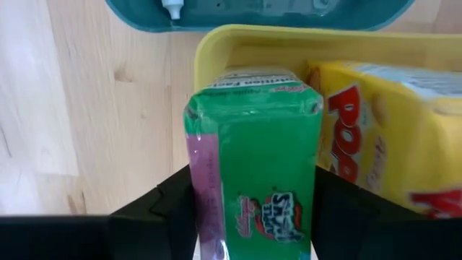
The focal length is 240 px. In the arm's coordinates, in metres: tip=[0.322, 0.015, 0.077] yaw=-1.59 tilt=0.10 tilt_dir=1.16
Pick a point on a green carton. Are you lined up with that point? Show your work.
Green carton: at (253, 166)
Going straight down, the gripper lands at: (252, 168)
Gap right in the picture ≈ 0.000 m
Gap up in the picture ≈ 0.019 m
Picture right, in the arm's axes = (cos(yaw), sin(yaw)) = (cos(-1.59), sin(-1.59)) = (-0.019, -1.000)
Picture up, in the arm's axes = (-sin(yaw), cos(yaw)) = (1.000, -0.019)
Move = gap right × picture right + gap up × picture up = 0.000 × (-0.019, -1.000) + 0.019 × (1.000, -0.019) = (0.019, 0.000) m
Target = tip + move = (0.322, 0.015) + (0.019, 0.000) = (0.341, 0.015) m
Distance to move = √(0.019² + 0.000²) = 0.019 m
Lined up (within 0.02 m)? 0.019 < 0.02, so yes
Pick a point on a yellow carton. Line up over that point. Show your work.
Yellow carton: at (390, 123)
Going straight down, the gripper lands at: (252, 168)
Gap right in the picture ≈ 0.040 m
Gap up in the picture ≈ 0.032 m
Picture right, in the arm's axes = (cos(yaw), sin(yaw)) = (cos(-1.59), sin(-1.59)) = (-0.019, -1.000)
Picture up, in the arm's axes = (-sin(yaw), cos(yaw)) = (1.000, -0.019)
Move = gap right × picture right + gap up × picture up = 0.040 × (-0.019, -1.000) + 0.032 × (1.000, -0.019) = (0.031, -0.041) m
Target = tip + move = (0.322, 0.015) + (0.031, -0.041) = (0.353, -0.026) m
Distance to move = √(0.031² + (-0.041)²) = 0.051 m
Already lined up (within 0.02 m)? 0.051 ≥ 0.02, so no
